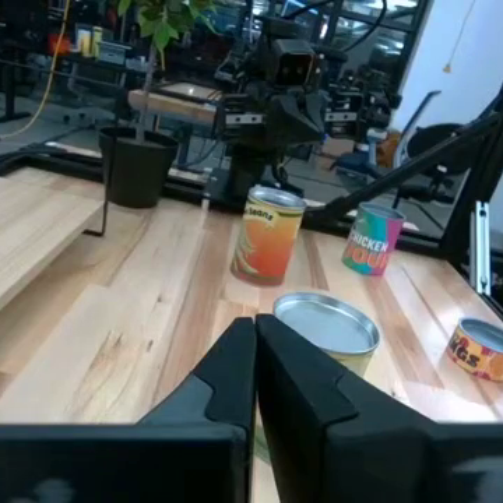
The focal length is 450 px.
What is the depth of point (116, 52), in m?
4.53
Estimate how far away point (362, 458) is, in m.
0.05
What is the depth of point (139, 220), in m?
0.64
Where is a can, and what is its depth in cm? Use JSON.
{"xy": [273, 210], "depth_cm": 49.1}
